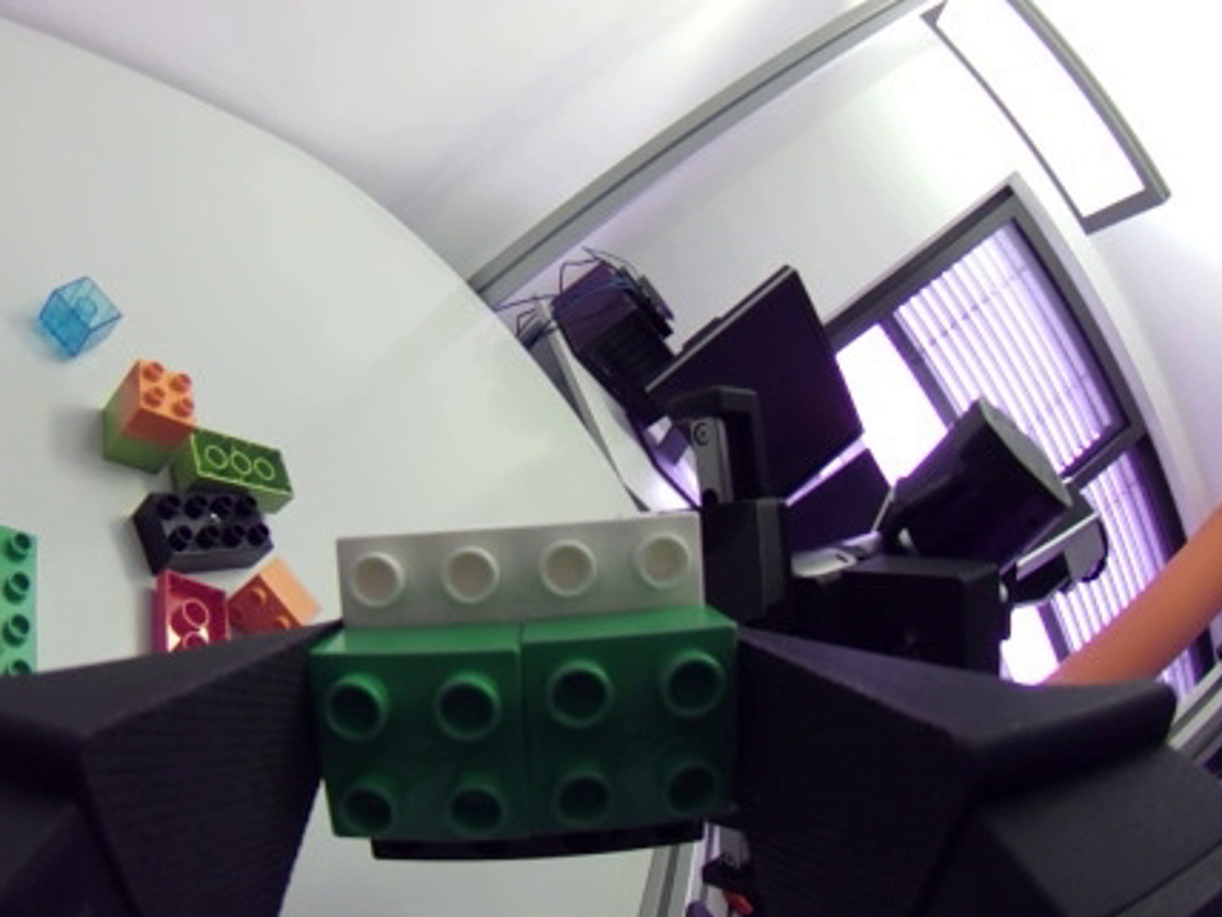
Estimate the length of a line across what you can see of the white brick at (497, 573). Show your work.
True size ~ 6.4 cm
Endpoints: (342, 585), (701, 559)
Size in the image = sqrt((701 - 342)**2 + (585 - 559)**2) = 360 px
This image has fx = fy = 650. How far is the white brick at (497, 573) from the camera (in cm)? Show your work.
Depth = focal length * true size / size in the image = 650 * 6.4 / 360 = 11.6 cm
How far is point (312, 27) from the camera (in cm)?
62.6
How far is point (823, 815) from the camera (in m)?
0.067
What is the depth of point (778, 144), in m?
1.996
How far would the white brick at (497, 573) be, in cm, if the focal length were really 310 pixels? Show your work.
Depth = focal length * true size / size in the image = 310 * 6.4 / 360 = 5.5 cm
